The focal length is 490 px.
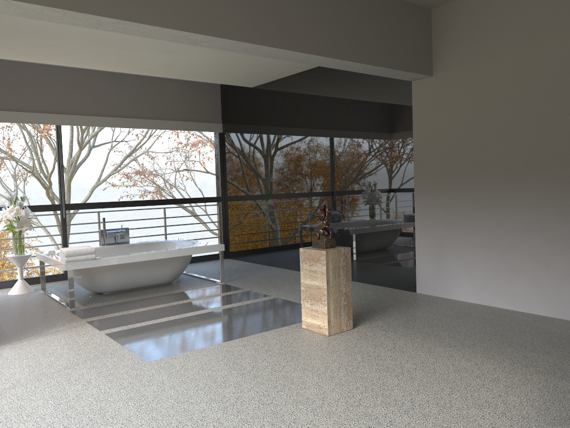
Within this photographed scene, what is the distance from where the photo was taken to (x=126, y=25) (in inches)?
127

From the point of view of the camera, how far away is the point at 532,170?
4393mm

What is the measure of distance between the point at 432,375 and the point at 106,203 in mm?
5645

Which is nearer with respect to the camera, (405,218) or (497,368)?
(497,368)

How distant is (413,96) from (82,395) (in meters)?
4.23

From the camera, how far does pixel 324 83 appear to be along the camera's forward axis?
6427 mm

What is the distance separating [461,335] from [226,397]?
201 cm

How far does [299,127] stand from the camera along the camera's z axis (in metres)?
6.88

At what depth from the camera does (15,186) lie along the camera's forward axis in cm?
1985

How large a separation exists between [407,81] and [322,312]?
2814mm

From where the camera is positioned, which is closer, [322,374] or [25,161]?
[322,374]

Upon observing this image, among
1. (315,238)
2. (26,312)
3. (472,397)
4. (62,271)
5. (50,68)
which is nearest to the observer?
(472,397)

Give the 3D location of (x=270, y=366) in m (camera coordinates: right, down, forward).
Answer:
(-0.10, 1.08, 3.37)

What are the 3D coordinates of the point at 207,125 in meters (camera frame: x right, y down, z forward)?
(-1.30, -1.41, 8.31)

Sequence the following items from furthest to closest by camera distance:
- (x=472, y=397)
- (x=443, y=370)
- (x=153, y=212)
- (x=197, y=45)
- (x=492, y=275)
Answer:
1. (x=153, y=212)
2. (x=492, y=275)
3. (x=197, y=45)
4. (x=443, y=370)
5. (x=472, y=397)

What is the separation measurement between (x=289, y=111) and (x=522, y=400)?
510 cm

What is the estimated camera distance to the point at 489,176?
4.72 metres

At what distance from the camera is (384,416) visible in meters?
2.61

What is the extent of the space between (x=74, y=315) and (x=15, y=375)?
5.41 feet

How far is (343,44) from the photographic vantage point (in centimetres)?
434

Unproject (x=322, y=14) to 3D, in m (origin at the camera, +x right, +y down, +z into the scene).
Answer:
(0.32, -1.65, 4.18)

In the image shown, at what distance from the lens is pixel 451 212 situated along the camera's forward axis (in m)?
5.06

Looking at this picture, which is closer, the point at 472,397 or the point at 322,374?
the point at 472,397
